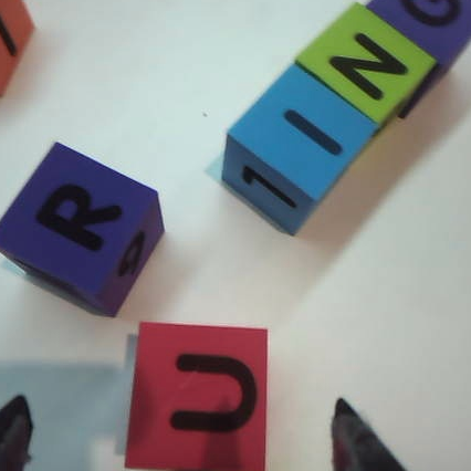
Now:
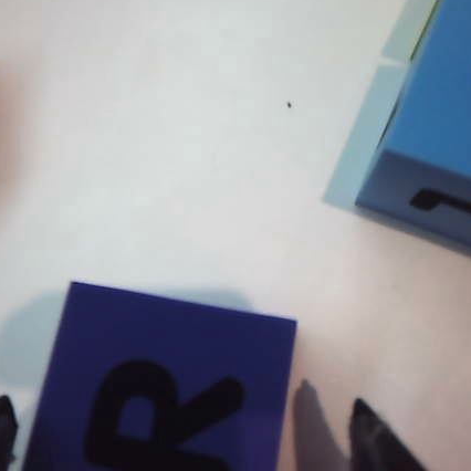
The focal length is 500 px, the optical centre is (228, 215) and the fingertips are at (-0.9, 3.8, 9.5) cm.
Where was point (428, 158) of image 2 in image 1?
[244, 144]
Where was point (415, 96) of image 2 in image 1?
[250, 115]
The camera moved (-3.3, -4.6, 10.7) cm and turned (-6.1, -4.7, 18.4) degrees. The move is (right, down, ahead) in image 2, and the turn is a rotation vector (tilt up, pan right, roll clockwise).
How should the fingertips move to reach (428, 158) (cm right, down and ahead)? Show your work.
Match in image 1: (244, 144)
Lens distortion: small
Without the rotation = (244, 144) rotated by (6.1, 4.7, -18.4) degrees = (253, 81)
Shift in x = 253 − 428 = -175 px
Pixels from centre = 253 − 228 = 25 px
Depth = (focal length × move right − pixels from centre × move ahead) / shift = (500 × (-3.3) − 25 × 10.7) / (-175) = (-1650 − 267.5) / (-175) = -1917.5 / (-175) = 11.0 cm
Right of the camera = (x − centre x) × depth / focal length = (428 − 228) × 11.0 / 500 = 4.4 cm
Down from the camera = (y − centre y) × depth / focal length = (158 − 215) × 11.0 / 500 = -1.3 cm
Offset = (right, down, depth) − fingertips = (4.4, -1.3, 11.0) − (-0.9, 3.8, 9.5) = (5.3, -5.1, 1.5) cm
Between the fingers? no
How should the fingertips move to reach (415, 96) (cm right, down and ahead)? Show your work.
Match in image 1: (250, 115)
Lens distortion: small
Without the rotation = (250, 115) rotated by (6.1, 4.7, -18.4) degrees = (249, 50)
Shift in x = 249 − 415 = -166 px
Pixels from centre = 249 − 228 = 21 px
Depth = (focal length × move right − pixels from centre × move ahead) / shift = (500 × (-3.3) − 21 × 10.7) / (-166) = (-1650 − 224.7) / (-166) = -1874.7 / (-166) = 11.3 cm
Right of the camera = (x − centre x) × depth / focal length = (415 − 228) × 11.3 / 500 = 4.2 cm
Down from the camera = (y − centre y) × depth / focal length = (96 − 215) × 11.3 / 500 = -2.7 cm
Offset = (right, down, depth) − fingertips = (4.2, -2.7, 11.3) − (-0.9, 3.8, 9.5) = (5.1, -6.5, 1.8) cm
Between the fingers? no
